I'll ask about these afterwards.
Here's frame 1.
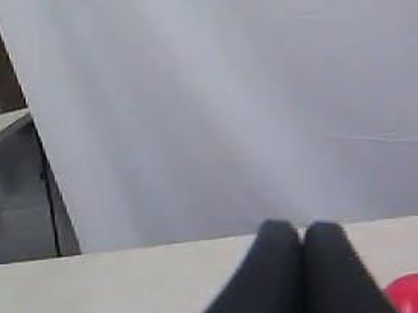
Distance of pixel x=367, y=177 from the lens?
~1.20 m

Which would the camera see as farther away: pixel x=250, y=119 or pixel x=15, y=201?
Pixel x=15, y=201

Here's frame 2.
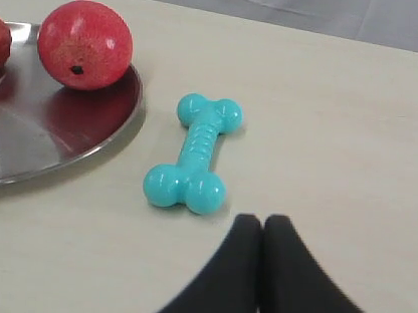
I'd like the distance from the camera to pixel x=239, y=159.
~0.42 m

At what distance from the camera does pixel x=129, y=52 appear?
~0.46 m

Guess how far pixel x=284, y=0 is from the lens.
~1.01 m

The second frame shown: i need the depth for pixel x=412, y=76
~0.58 m

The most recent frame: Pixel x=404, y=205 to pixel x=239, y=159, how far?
~0.14 m

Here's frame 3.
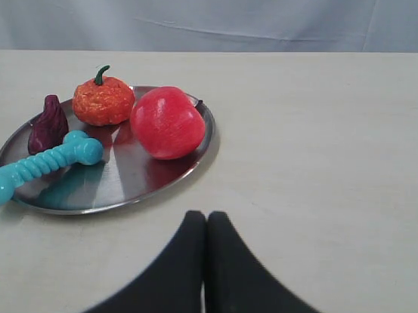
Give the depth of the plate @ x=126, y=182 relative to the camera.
~0.40 m

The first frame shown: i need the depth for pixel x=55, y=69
~1.33 m

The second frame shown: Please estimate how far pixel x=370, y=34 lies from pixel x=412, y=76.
~0.45 m

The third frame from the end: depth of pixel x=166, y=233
~1.38 m

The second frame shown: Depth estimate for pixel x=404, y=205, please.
~0.40 m

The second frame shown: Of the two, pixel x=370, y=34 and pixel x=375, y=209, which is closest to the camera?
Pixel x=375, y=209

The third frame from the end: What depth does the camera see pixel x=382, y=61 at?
~1.10 m

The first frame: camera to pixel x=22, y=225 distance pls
~2.67 m

